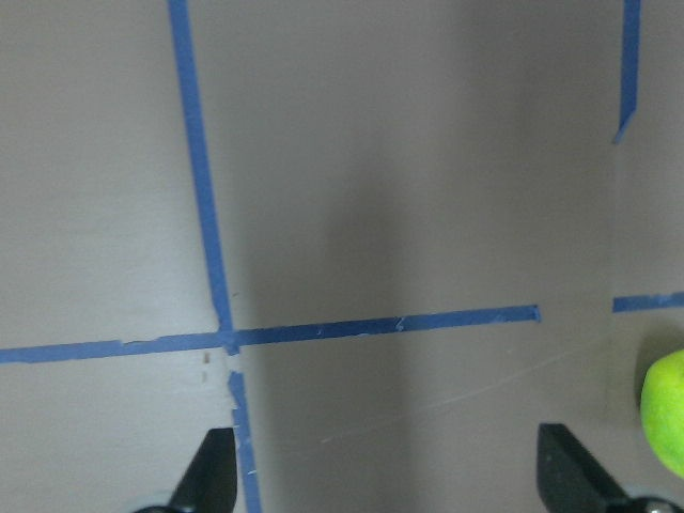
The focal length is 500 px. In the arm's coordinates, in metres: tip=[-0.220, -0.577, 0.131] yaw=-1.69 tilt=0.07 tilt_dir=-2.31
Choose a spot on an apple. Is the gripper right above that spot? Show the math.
Apple: at (669, 410)
Spot straight below the gripper: (353, 317)
Error right in the image ≈ 0.181 m
Error up in the image ≈ -0.053 m
Image right, in the arm's axes = (cos(yaw), sin(yaw)) = (cos(-1.69), sin(-1.69)) = (-0.119, -0.993)
Image up, in the arm's axes = (-sin(yaw), cos(yaw)) = (0.993, -0.119)
Move = error right × image right + error up × image up = 0.181 × (-0.119, -0.993) + (-0.053) × (0.993, -0.119) = (-0.074, -0.173) m
New position = tip + move = (-0.220, -0.577) + (-0.074, -0.173) = (-0.294, -0.750) m
Distance to move = √((-0.074)² + (-0.173)²) = 0.188 m
Lined up (within 0.02 m)? 0.188 ≥ 0.02, so no
